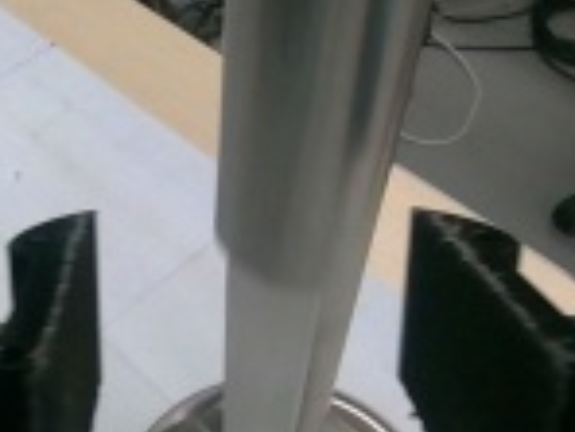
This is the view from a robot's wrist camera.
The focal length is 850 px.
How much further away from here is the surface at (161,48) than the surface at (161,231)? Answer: 4.7 inches.
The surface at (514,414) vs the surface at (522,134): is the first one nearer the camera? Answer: Yes.
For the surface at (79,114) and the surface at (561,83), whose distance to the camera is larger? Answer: The surface at (561,83).
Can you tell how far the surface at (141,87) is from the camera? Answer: 22.1 inches.
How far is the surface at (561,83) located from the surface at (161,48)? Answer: 45.8 inches.
